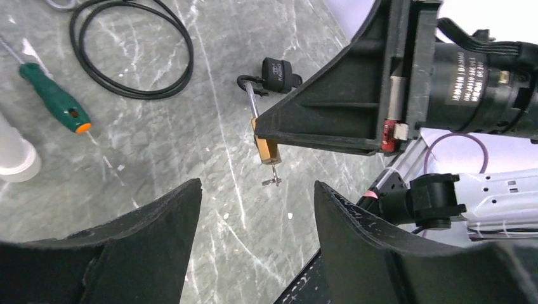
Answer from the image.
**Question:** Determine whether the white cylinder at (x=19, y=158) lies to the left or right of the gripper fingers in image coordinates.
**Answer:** left

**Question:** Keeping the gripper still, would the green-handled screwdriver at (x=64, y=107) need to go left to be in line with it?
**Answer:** no

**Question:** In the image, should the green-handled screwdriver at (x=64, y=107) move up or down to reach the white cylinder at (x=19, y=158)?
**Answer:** down

